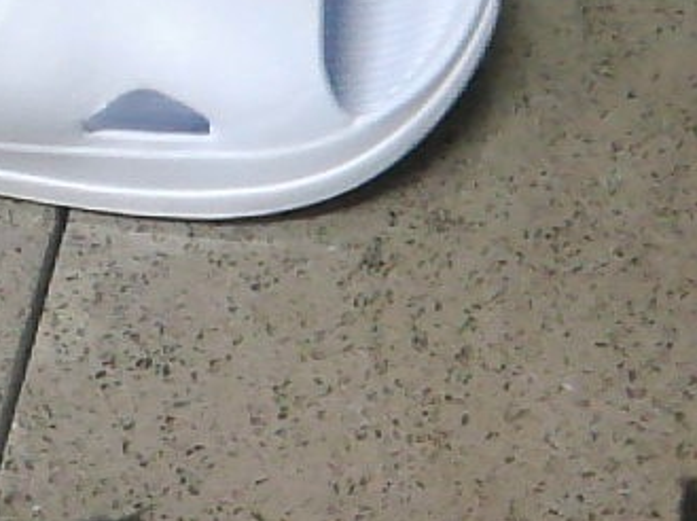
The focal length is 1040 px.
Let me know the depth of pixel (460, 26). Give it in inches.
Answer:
10.7 inches
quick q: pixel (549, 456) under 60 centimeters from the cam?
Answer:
yes
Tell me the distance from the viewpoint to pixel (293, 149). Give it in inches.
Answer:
10.4 inches
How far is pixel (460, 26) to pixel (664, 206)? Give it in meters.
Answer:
0.072 meters
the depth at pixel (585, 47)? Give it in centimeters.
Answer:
30.8 centimeters
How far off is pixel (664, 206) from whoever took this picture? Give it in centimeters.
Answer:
27.7 centimeters
